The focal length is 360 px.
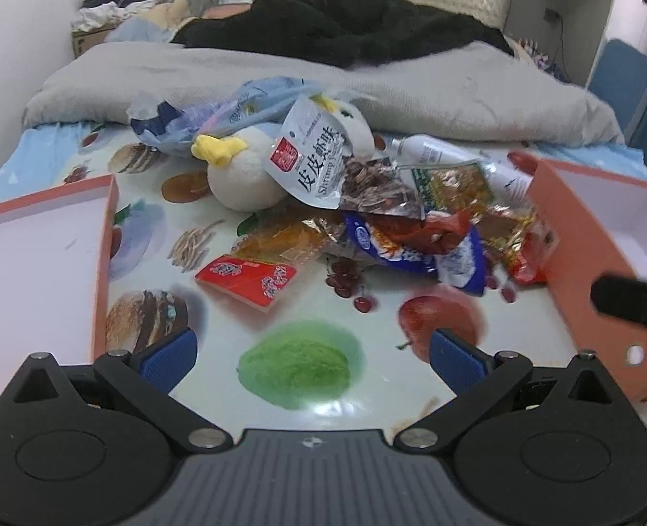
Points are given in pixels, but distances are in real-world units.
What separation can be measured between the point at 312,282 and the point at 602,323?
322mm

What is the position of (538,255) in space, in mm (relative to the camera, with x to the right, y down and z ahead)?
(277, -7, 402)

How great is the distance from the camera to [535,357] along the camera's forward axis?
0.32 m

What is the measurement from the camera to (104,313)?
11.50 inches

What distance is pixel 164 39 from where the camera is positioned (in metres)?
0.88

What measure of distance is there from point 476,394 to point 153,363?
94 mm

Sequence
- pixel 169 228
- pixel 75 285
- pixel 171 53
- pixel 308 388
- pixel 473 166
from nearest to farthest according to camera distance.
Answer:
pixel 308 388 < pixel 75 285 < pixel 169 228 < pixel 473 166 < pixel 171 53

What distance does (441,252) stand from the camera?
35.6cm

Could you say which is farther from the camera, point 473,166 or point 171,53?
point 171,53

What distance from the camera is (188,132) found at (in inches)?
15.44

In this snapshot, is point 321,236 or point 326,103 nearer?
point 321,236

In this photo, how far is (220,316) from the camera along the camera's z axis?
32.3 cm

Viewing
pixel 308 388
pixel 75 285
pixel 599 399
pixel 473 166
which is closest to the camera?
pixel 599 399

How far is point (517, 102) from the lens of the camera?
61.8cm

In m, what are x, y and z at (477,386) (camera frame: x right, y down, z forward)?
(0.038, 0.031, 0.079)

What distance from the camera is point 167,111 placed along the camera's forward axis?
0.41m

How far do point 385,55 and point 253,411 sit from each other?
2.321 feet

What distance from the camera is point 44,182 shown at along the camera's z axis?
42.9 centimetres

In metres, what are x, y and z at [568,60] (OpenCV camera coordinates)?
(1.514, -1.213, 1.545)

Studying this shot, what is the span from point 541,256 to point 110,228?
20.89 inches

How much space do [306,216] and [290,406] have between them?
0.20m

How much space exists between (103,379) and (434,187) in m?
0.44

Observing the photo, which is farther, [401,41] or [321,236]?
[401,41]
